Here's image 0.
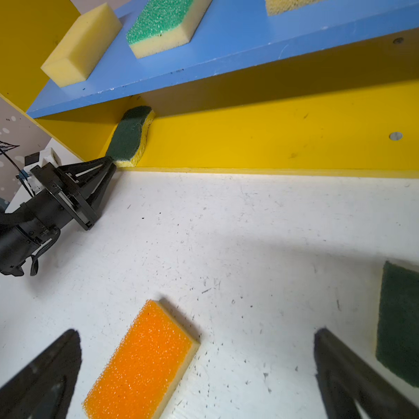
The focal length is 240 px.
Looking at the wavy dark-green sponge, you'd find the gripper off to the right in this shot.
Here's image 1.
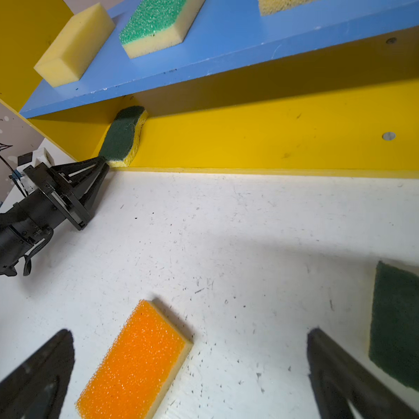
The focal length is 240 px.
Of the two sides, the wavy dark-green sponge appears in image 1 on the left.
